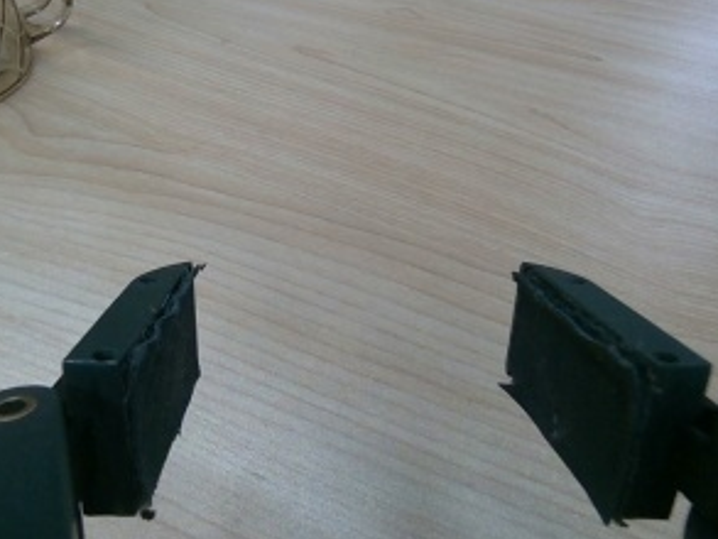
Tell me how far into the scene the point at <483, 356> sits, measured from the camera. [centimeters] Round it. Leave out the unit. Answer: 17
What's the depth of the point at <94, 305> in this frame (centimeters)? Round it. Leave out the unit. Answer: 17
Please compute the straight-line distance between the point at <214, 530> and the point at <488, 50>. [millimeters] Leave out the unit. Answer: 249
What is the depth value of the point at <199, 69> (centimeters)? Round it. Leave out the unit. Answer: 25
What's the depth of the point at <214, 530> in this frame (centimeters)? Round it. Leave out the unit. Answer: 13
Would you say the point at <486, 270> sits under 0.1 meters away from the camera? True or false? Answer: False
